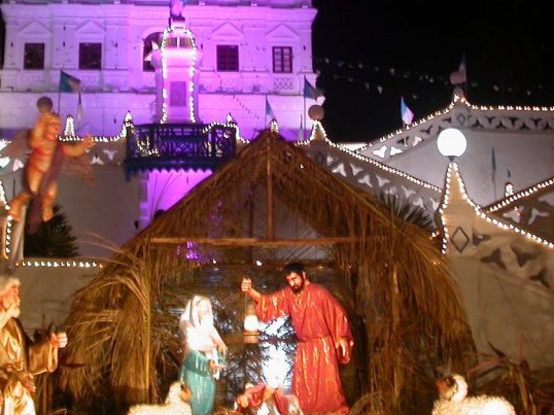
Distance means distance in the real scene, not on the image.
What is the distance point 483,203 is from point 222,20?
14.5 meters

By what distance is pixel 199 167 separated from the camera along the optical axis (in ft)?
77.0

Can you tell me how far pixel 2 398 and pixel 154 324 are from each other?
118 inches

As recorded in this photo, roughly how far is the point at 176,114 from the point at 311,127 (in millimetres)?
5559

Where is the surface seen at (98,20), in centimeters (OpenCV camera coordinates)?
(-631, -662, 3507)

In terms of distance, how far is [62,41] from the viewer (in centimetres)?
3477

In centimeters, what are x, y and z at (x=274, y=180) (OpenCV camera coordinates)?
(-3, -32, 1208)

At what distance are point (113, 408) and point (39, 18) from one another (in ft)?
86.7

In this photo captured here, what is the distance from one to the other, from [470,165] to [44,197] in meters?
13.1

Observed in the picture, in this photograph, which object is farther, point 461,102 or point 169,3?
point 169,3

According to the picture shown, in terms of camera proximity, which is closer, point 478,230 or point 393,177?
point 478,230

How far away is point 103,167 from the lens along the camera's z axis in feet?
76.3

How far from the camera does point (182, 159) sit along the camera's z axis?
2317 centimetres

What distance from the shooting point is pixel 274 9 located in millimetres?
35965

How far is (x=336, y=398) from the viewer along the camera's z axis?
11.6 metres

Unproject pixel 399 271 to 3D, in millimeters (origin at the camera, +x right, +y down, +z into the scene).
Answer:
(1351, 702, 11400)

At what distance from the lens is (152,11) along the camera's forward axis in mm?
35224

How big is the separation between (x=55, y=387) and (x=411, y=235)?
4.27m

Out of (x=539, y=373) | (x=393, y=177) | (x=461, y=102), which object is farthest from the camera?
(x=461, y=102)

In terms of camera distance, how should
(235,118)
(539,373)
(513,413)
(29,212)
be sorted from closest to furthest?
(513,413)
(539,373)
(29,212)
(235,118)

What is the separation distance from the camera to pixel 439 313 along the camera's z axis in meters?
11.3

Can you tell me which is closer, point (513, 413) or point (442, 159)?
point (513, 413)

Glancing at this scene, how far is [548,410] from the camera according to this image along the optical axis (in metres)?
11.7
